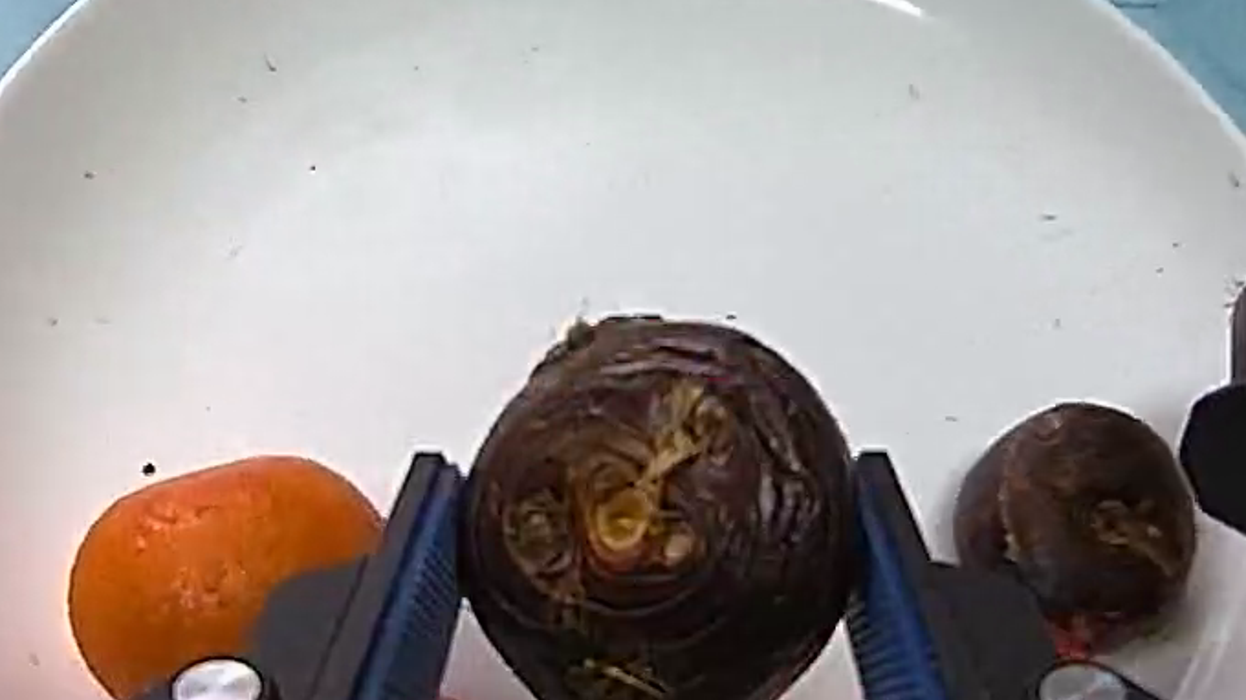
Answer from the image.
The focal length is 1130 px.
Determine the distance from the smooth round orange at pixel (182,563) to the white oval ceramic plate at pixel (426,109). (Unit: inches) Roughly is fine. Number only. 5
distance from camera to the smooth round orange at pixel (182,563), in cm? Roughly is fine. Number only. 12
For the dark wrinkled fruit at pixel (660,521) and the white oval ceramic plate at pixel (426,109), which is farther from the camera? white oval ceramic plate
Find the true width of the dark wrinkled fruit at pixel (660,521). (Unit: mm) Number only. 42
